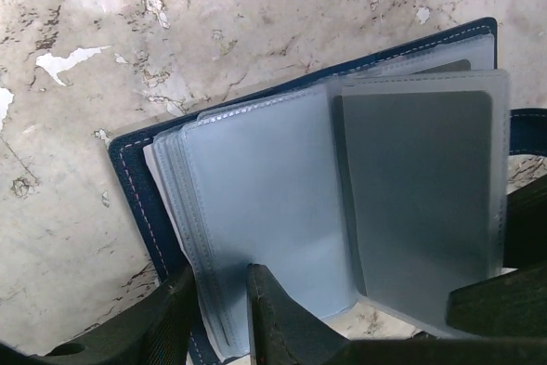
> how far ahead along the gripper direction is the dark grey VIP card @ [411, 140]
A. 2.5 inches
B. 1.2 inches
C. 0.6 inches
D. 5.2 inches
C
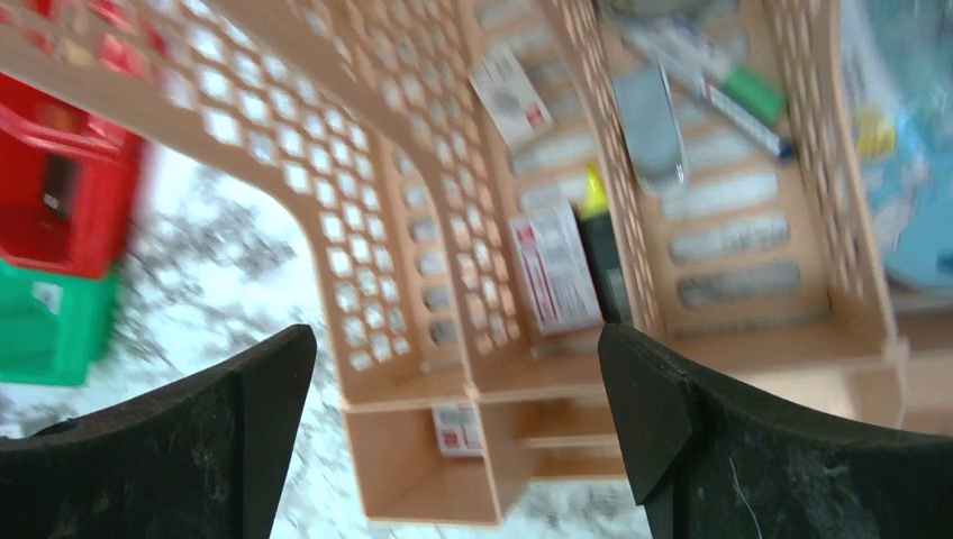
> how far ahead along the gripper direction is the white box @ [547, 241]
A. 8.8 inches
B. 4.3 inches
B
